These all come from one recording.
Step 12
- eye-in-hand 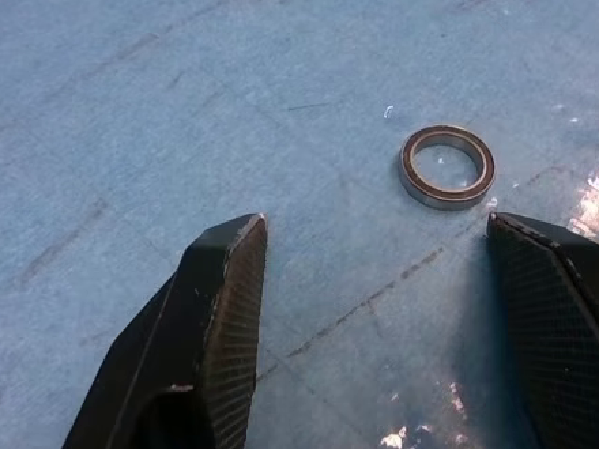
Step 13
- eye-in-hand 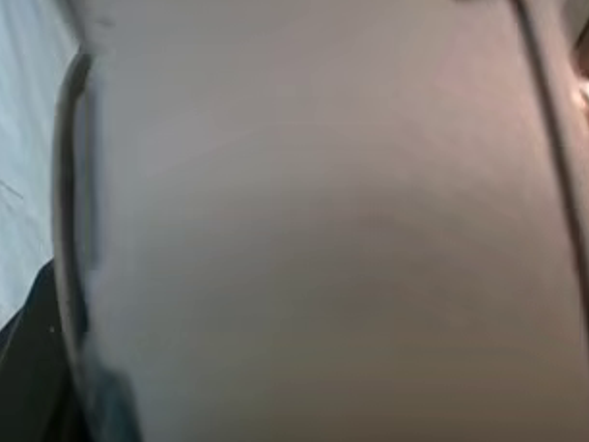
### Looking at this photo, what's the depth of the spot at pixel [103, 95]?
2.4 inches.

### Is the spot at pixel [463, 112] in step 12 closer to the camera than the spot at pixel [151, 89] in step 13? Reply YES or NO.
NO.

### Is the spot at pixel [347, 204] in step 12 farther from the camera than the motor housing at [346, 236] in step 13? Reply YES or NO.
YES.

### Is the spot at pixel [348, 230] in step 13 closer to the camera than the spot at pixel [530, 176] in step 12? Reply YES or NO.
YES.

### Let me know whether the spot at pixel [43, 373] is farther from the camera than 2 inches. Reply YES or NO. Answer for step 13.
YES.

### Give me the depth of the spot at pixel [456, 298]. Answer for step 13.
2.3 inches.

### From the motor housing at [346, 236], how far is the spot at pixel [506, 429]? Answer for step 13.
0.8 inches.

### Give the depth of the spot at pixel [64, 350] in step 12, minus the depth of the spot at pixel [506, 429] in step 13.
1.4 inches.

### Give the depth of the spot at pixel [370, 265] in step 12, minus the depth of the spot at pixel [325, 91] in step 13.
1.6 inches.

